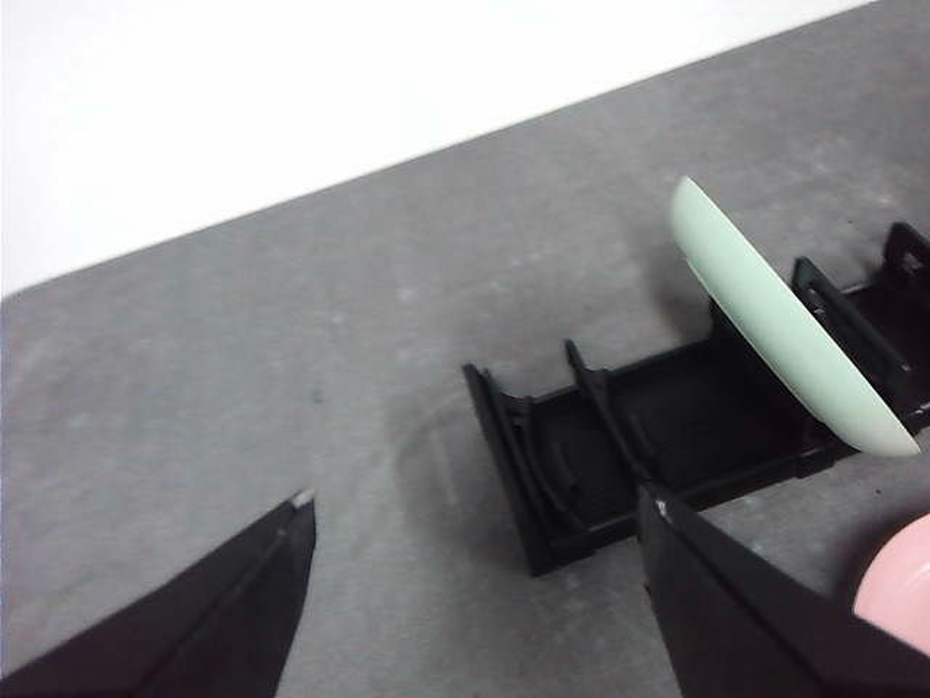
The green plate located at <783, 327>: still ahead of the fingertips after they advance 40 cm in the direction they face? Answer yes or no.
no
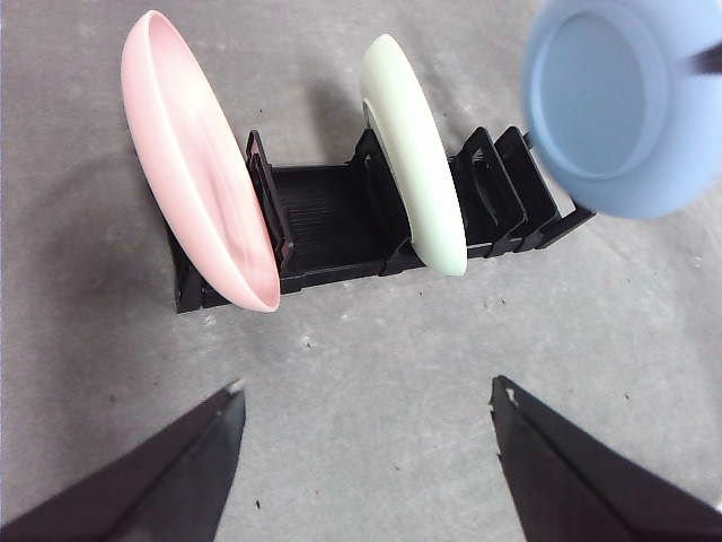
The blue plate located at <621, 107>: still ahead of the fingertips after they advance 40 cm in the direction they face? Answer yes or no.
no
